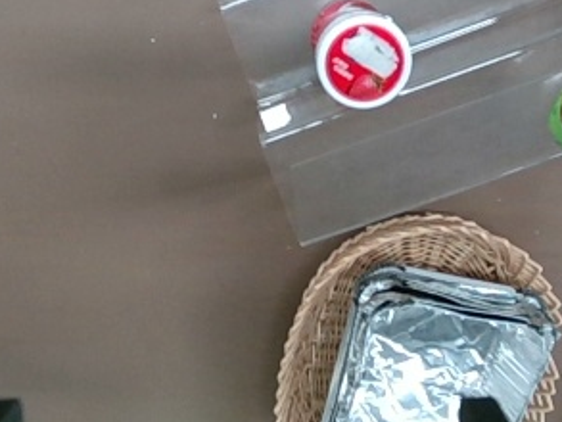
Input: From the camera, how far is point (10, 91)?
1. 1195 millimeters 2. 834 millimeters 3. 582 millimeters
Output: 3
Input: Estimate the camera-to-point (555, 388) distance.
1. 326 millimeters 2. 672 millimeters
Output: 2
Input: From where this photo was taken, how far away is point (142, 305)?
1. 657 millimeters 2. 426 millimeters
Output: 1
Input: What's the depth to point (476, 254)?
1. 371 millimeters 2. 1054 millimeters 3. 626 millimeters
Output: 3
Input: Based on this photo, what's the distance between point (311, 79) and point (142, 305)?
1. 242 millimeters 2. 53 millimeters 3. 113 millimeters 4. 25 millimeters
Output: 1
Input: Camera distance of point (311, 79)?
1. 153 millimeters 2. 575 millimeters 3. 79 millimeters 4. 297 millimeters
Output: 2
